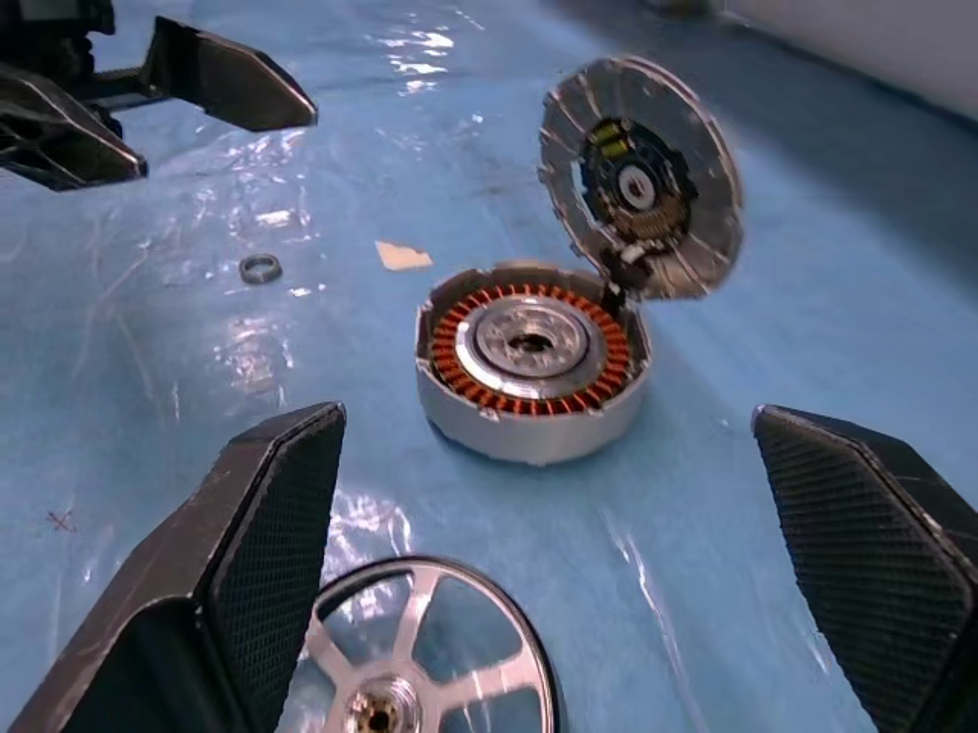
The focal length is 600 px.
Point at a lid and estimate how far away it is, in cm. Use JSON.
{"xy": [639, 176], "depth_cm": 20.2}
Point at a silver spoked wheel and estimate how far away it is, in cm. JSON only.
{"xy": [385, 695], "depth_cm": 14.8}
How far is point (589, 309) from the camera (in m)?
0.24
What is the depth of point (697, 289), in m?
0.20
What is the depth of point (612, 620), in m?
0.19
